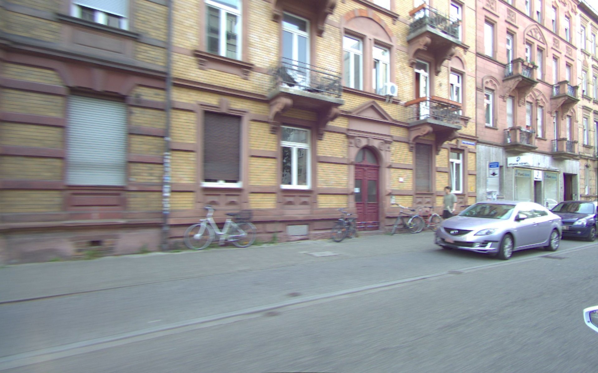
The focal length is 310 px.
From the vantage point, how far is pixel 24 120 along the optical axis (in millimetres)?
6616

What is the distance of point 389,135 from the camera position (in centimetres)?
1248

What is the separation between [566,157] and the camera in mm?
21745

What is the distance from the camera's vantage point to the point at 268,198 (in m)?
9.67

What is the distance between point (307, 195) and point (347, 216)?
1610mm

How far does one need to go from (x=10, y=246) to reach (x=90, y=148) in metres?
2.55

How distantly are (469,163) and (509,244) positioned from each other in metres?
8.38

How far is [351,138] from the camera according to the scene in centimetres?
1145

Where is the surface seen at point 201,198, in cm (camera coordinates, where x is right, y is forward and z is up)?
(-280, 860, -25)

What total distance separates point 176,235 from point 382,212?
7717 millimetres

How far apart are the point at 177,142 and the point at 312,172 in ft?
14.5

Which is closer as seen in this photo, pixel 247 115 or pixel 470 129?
pixel 247 115

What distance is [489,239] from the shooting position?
7.60 meters

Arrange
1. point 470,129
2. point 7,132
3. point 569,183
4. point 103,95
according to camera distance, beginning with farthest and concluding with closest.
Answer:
point 569,183 > point 470,129 > point 103,95 > point 7,132

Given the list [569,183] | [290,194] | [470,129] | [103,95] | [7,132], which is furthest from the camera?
[569,183]

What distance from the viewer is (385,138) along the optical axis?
40.1ft

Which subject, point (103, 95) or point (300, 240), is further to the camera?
point (300, 240)

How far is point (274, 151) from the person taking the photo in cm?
972

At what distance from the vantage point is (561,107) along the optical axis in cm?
2103

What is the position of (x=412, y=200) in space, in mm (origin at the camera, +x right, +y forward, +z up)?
(4765, 13185, -481)

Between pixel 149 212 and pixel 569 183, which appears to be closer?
pixel 149 212

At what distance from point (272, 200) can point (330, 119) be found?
3257mm

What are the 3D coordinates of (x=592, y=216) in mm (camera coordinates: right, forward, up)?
(10798, 11383, -1006)
